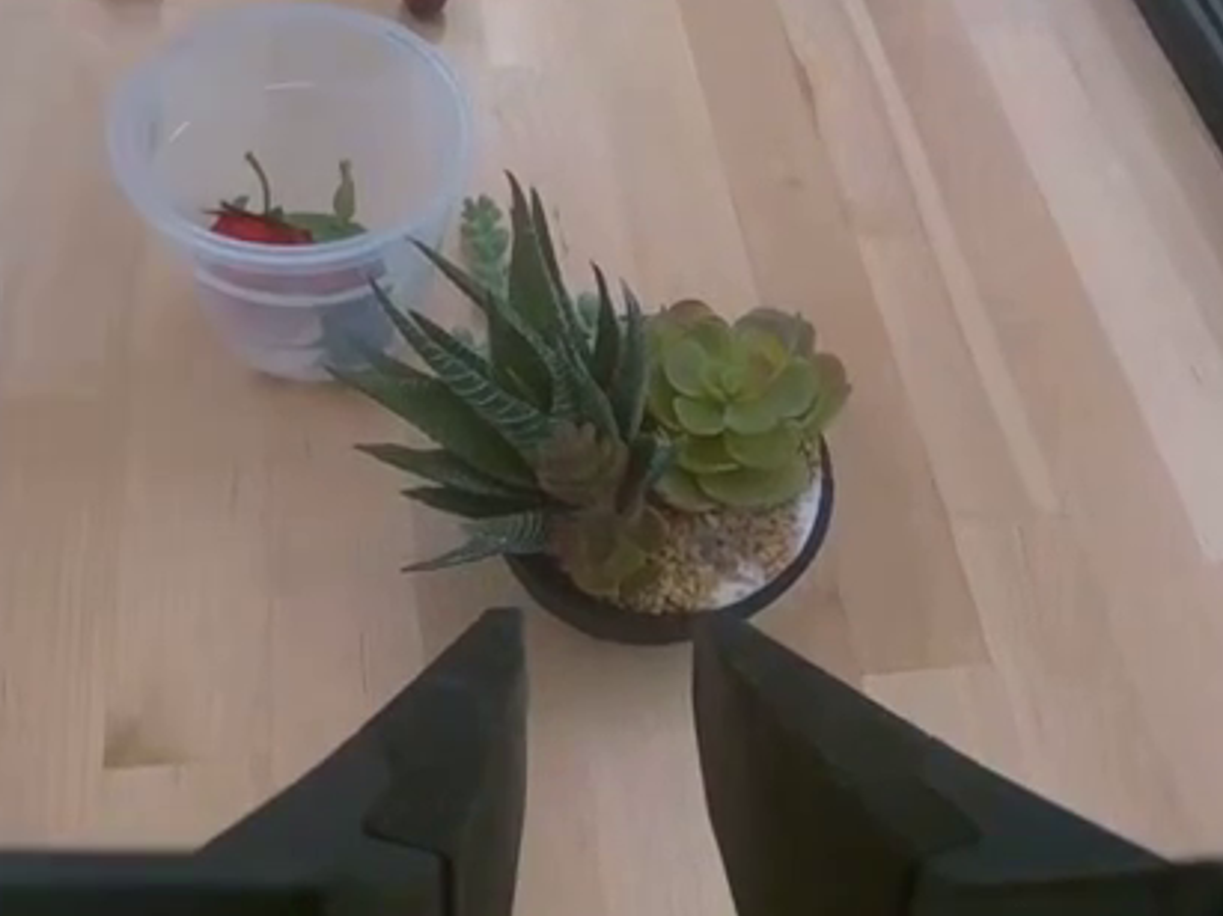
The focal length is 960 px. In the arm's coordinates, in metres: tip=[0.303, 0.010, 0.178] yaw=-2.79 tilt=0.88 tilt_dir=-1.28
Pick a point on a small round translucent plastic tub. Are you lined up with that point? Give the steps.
Small round translucent plastic tub: at (299, 84)
Where the gripper would land if it went straight down: (516, 908)
Gap right in the image ≈ -0.081 m
Gap up in the image ≈ 0.256 m
Image right, in the arm's axes = (cos(yaw), sin(yaw)) = (cos(-2.79), sin(-2.79)) = (-0.939, -0.344)
Image up, in the arm's axes = (-sin(yaw), cos(yaw)) = (0.344, -0.939)
Move = gap right · image right + gap up · image up = -0.081 · (-0.939, -0.344) + 0.256 · (0.344, -0.939) = (0.164, -0.213) m
Goal = tip + move = (0.303, 0.010) + (0.164, -0.213) = (0.467, -0.203) m
Length of the move = √(0.164² + (-0.213)²) = 0.269 m
Lined up (within 0.02 m)? 0.269 ≥ 0.02, so no
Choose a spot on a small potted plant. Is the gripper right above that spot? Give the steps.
Small potted plant: at (629, 465)
Where the gripper would land if it went straight down: (516, 908)
Gap right in the image ≈ 0.021 m
Gap up in the image ≈ 0.090 m
Image right, in the arm's axes = (cos(yaw), sin(yaw)) = (cos(-2.79), sin(-2.79)) = (-0.939, -0.344)
Image up, in the arm's axes = (-sin(yaw), cos(yaw)) = (0.344, -0.939)
Move = gap right · image right + gap up · image up = 0.021 · (-0.939, -0.344) + 0.090 · (0.344, -0.939) = (0.011, -0.092) m
Goal = tip + move = (0.303, 0.010) + (0.011, -0.092) = (0.314, -0.082) m
Length of the move = √(0.011² + (-0.092)²) = 0.093 m
Lined up (within 0.02 m)? 0.093 ≥ 0.02, so no
